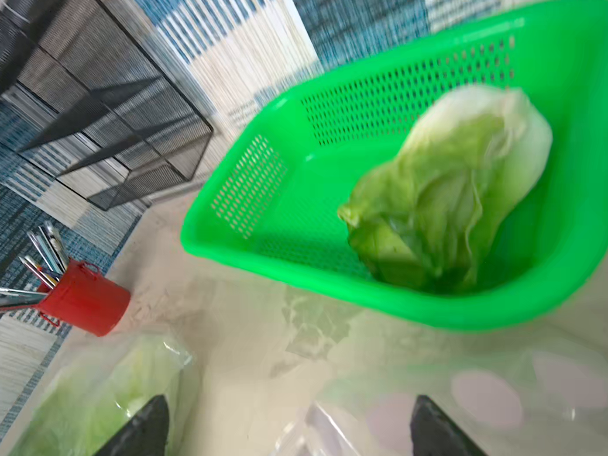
Relative to the gripper, the green basket near x=555, y=48 is on the right.
The approach depth from the fingertips to the green basket near x=555, y=48 is about 205 millimeters.
In the gripper's frame, the green basket near x=555, y=48 sits relative to its pointing line, up or down, at 115 millimeters up.
